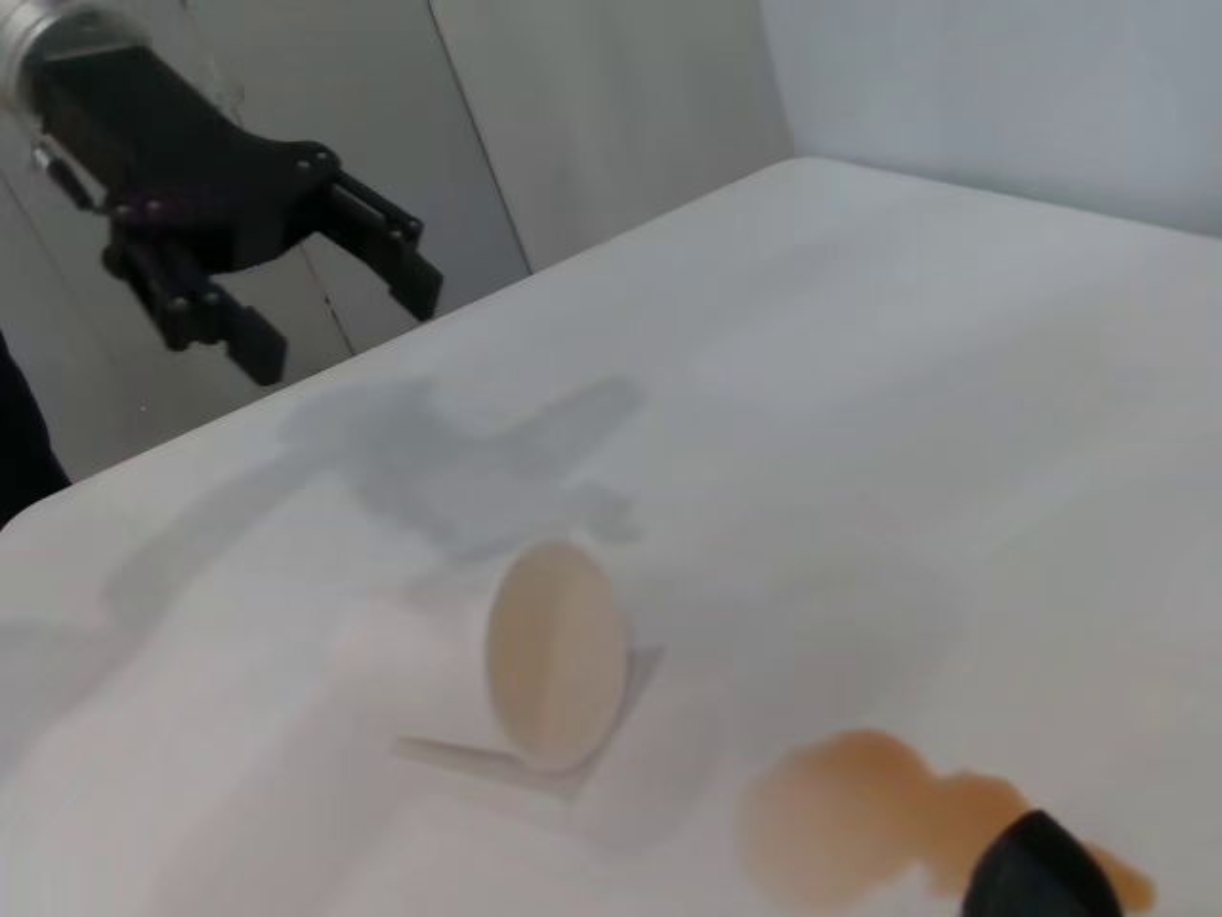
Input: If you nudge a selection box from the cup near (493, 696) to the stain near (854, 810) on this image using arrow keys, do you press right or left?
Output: right
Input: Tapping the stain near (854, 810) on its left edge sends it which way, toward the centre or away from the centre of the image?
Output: away from the centre
